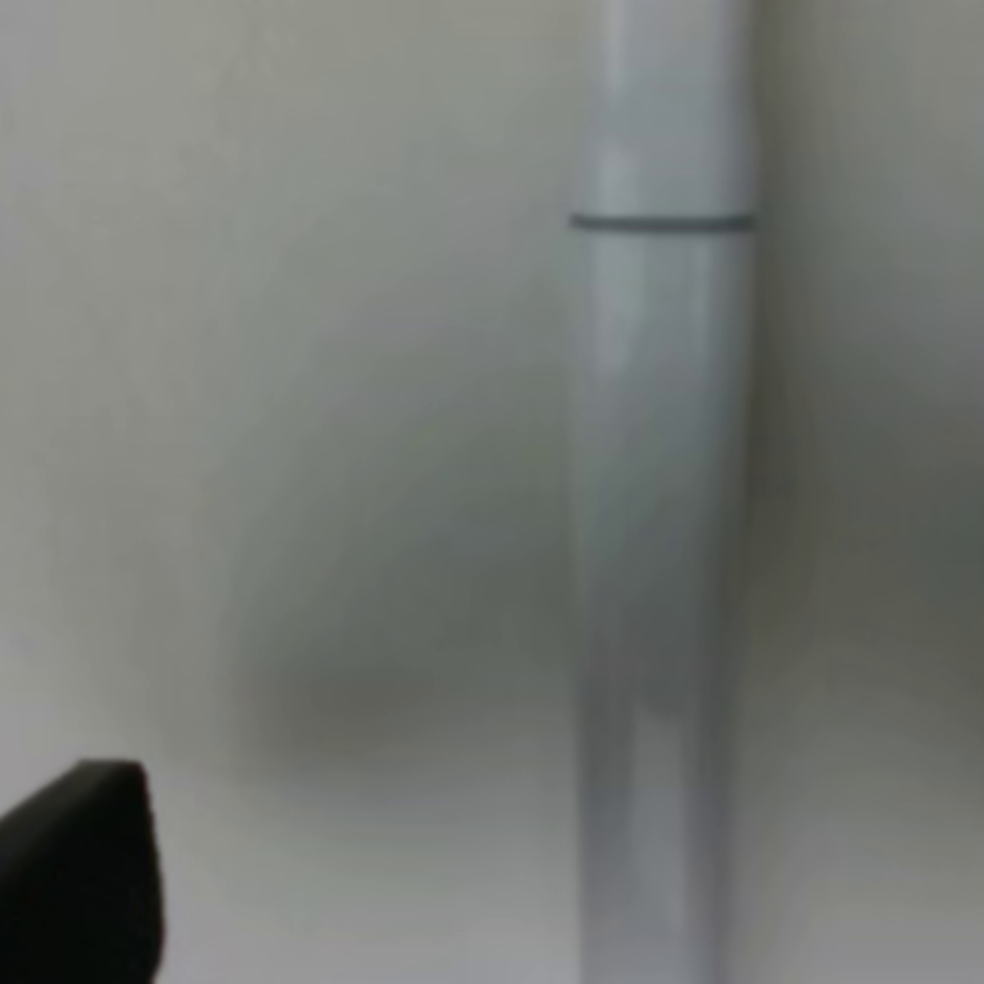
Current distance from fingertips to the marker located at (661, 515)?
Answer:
30 millimeters
